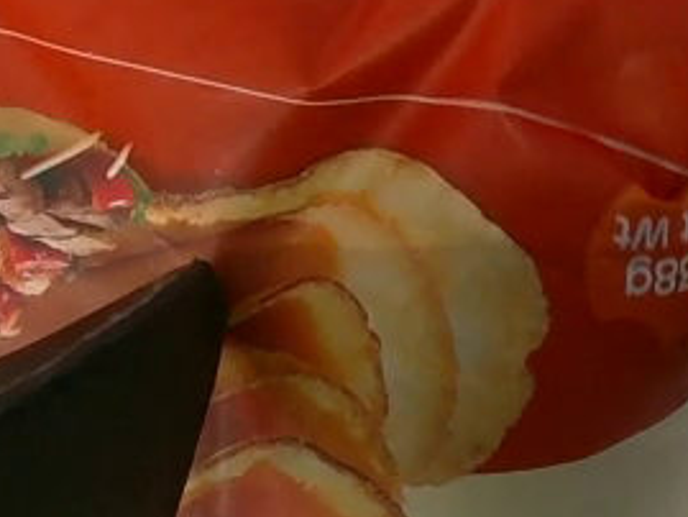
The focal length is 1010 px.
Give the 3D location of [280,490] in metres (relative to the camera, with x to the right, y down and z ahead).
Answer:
(-0.008, 0.031, 0.141)

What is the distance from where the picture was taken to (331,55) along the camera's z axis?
0.13 meters

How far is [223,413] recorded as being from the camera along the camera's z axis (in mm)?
143

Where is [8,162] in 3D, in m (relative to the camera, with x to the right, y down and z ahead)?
(-0.047, -0.014, 0.152)

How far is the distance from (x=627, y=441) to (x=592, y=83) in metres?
0.05

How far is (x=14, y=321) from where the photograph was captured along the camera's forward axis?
0.515ft

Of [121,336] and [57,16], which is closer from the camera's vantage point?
[121,336]

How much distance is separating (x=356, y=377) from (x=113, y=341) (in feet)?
0.10

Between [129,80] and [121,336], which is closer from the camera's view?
[121,336]

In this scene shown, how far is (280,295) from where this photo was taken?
0.453 feet

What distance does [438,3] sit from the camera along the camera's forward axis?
12.9 cm

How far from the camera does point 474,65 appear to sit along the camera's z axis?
127 mm

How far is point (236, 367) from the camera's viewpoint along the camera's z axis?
5.58 inches

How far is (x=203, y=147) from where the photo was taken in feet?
0.46

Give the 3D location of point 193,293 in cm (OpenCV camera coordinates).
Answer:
(-2.0, 0.4, 14.4)

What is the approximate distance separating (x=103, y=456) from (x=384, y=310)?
37mm

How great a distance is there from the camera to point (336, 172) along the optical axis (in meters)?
0.13

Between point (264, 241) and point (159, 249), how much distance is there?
0.052 feet

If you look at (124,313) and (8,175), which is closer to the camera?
(124,313)

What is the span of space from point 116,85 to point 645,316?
0.08 meters

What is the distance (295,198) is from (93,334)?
3.1cm
